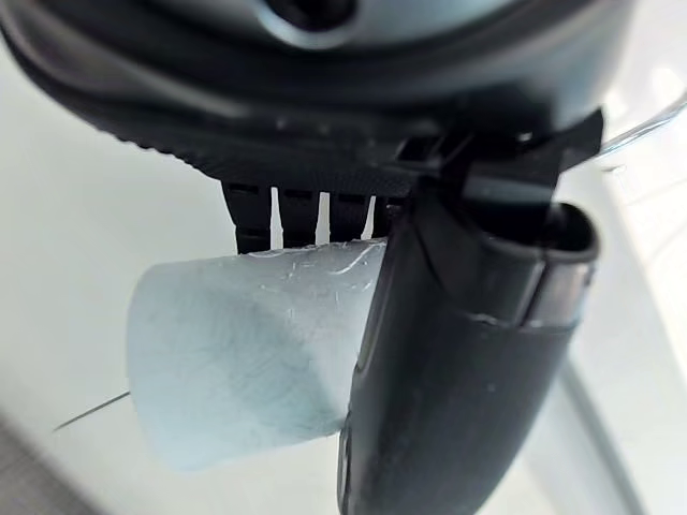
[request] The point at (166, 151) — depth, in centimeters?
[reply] 6.4
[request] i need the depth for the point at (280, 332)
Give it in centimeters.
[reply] 9.2
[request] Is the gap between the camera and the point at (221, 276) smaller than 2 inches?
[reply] No
